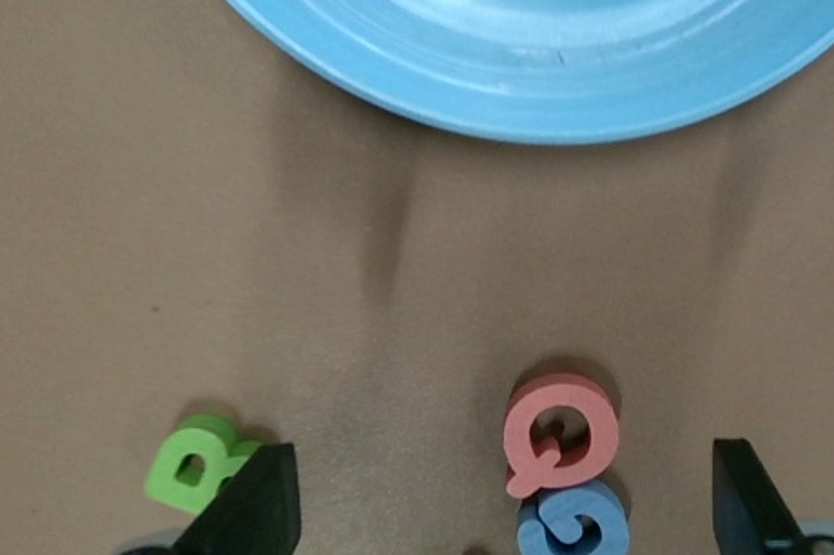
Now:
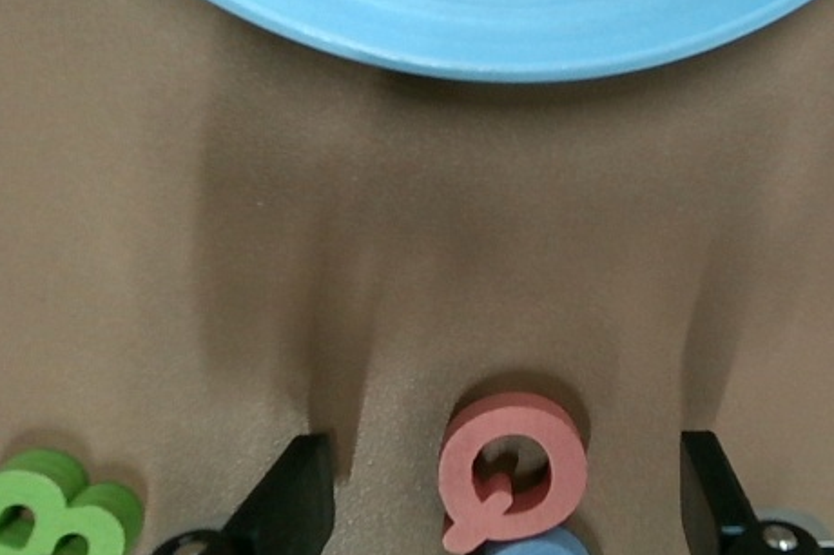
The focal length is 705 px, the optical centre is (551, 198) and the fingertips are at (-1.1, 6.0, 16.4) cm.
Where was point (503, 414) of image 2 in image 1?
[553, 389]
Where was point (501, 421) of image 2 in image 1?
[551, 395]
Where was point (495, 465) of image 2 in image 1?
[547, 430]
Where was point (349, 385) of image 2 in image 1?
[430, 367]
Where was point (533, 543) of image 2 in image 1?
[577, 490]
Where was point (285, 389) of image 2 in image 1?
[383, 370]
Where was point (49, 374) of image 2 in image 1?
[210, 357]
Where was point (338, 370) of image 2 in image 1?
[423, 356]
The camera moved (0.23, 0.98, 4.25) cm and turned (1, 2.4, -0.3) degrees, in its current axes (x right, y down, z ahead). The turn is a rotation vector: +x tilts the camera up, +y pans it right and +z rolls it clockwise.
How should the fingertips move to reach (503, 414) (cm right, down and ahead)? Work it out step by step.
Same point in image 1: (553, 389)
Lens distortion: small
With the camera's turn undone = (553, 389) rotated by (-1, -2.4, 0.3) degrees = (522, 402)
Parallax in x = 522 - 503 = 19 px
Pixels from centre = 522 - 551 = -29 px
Depth = (focal length * move right - pixels from centre * move ahead) / parallax = (705 * 0.23 - (-29) * 4.25) / 19 = (162.15 - (-123.25)) / 19 = 285.4 / 19 = 15.0 cm
Right of the camera = (x - centre x) * depth / focal length = (503 - 551) * 15.0 / 705 = -1.0 cm
Down from the camera = (y - centre y) * depth / focal length = (414 - 198) * 15.0 / 705 = 4.6 cm
Offset = (right, down, depth) - fingertips = (-1.0, 4.6, 15.0) - (-1.1, 6.0, 16.4) = (0.1, -1.4, -1.4) cm
Between the fingers? maybe
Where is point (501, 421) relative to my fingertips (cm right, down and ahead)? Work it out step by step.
Same point in image 1: (551, 395)
Lens distortion: small
With the camera's turn undone = (551, 395) rotated by (-1, -2.4, 0.3) degrees = (520, 408)
Parallax in x = 520 - 501 = 19 px
Pixels from centre = 520 - 551 = -31 px
Depth = (focal length * move right - pixels from centre * move ahead) / parallax = (705 * 0.23 - (-31) * 4.25) / 19 = (162.15 - (-131.75)) / 19 = 293.9 / 19 = 15.5 cm
Right of the camera = (x - centre x) * depth / focal length = (501 - 551) * 15.5 / 705 = -1.1 cm
Down from the camera = (y - centre y) * depth / focal length = (421 - 198) * 15.5 / 705 = 4.9 cm
Offset = (right, down, depth) - fingertips = (-1.1, 4.9, 15.5) - (-1.1, 6.0, 16.4) = (0.0, -1.1, -0.9) cm
Between the fingers? maybe
